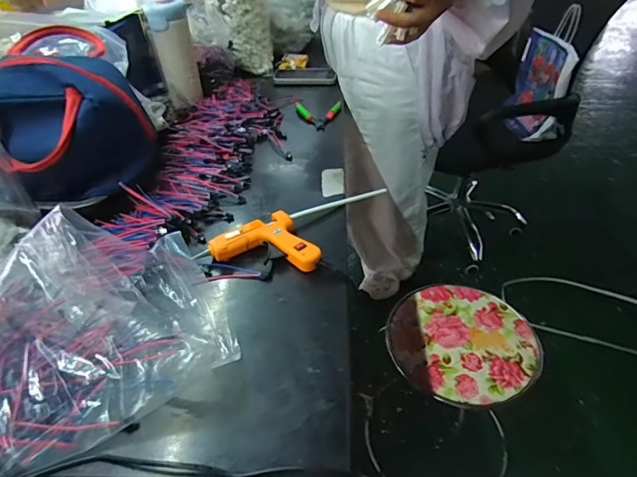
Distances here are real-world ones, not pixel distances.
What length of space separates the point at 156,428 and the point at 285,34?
1112mm

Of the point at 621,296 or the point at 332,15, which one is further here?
the point at 621,296

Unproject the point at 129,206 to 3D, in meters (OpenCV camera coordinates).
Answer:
(-0.291, -0.050, 0.650)

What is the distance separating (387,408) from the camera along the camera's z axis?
1.20 meters

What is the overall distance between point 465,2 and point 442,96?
360 millimetres

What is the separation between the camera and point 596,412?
1.18 metres

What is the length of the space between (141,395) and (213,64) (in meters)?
0.82

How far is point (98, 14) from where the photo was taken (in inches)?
41.41

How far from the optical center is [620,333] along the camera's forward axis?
1436mm

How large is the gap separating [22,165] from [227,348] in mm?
359

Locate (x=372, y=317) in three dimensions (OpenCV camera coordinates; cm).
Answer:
(18.7, 27.4, 146.1)

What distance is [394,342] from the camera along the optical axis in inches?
33.78

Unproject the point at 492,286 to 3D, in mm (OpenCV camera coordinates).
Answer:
(653, 181, 1586)

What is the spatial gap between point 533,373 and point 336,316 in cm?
51.3

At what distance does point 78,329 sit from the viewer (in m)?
0.46

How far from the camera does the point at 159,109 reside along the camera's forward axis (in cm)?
83.9

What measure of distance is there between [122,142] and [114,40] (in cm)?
23.1

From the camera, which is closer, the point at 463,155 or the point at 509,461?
the point at 509,461

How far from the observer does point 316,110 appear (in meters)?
1.10

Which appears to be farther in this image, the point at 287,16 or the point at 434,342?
the point at 287,16

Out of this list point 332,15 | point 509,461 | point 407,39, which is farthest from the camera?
point 509,461

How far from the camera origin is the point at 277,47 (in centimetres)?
123.3

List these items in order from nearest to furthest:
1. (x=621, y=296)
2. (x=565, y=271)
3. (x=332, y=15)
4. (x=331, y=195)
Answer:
(x=331, y=195) → (x=332, y=15) → (x=621, y=296) → (x=565, y=271)
